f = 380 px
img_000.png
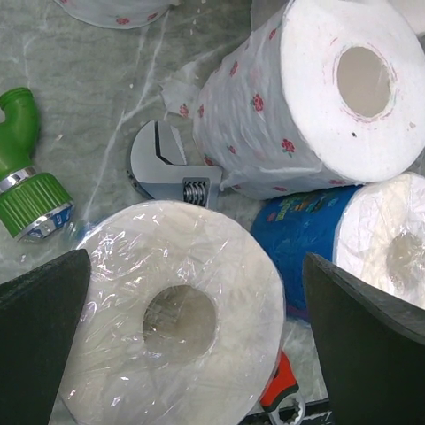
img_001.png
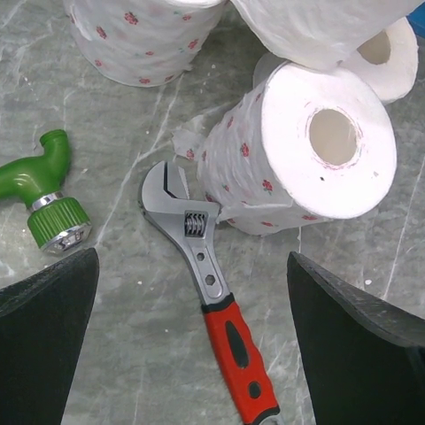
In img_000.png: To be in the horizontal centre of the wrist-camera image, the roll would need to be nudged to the left.
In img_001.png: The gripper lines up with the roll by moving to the right.
